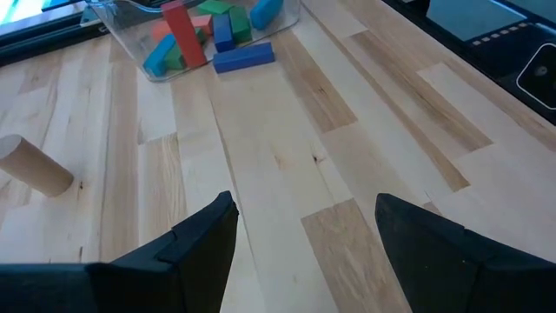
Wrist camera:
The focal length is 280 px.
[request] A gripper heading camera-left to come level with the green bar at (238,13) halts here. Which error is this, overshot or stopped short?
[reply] Stopped short
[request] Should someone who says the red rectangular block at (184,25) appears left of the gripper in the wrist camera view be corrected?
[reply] No
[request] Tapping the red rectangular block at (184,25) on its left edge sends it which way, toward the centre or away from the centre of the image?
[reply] Toward the centre
